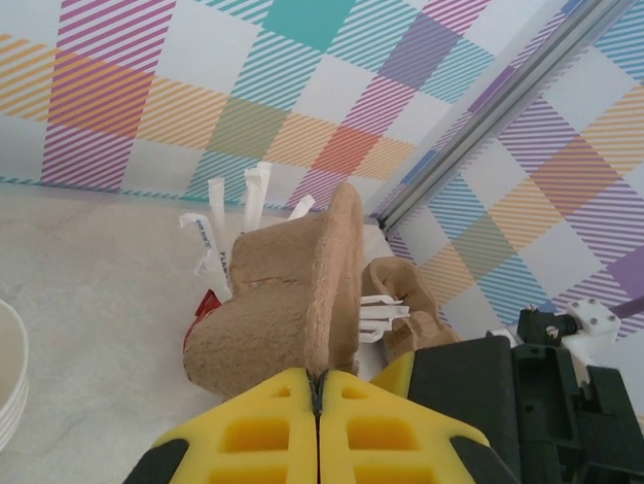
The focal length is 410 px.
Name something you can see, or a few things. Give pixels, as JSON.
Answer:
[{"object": "brown pulp cup carrier", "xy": [299, 292]}]

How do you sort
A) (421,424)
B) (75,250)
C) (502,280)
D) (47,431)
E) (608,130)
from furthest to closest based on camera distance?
(502,280)
(608,130)
(75,250)
(47,431)
(421,424)

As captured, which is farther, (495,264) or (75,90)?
(495,264)

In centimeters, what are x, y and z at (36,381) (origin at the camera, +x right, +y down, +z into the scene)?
(-24.7, 12.1, 34.1)

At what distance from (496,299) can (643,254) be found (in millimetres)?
212

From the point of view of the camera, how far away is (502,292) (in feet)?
2.21

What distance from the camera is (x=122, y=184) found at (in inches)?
20.60

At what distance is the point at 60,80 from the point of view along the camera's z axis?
389 millimetres

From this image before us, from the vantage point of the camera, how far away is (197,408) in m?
0.40

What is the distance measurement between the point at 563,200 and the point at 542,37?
240mm

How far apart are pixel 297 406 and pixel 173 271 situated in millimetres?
446

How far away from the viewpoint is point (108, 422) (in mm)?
352

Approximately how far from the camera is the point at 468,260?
72.3cm

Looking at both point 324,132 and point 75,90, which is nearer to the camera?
point 75,90

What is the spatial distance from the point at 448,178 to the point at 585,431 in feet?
2.18

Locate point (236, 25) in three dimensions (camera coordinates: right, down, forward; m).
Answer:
(-0.088, -0.223, 0.411)

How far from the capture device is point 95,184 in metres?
0.51

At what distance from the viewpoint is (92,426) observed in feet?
1.13
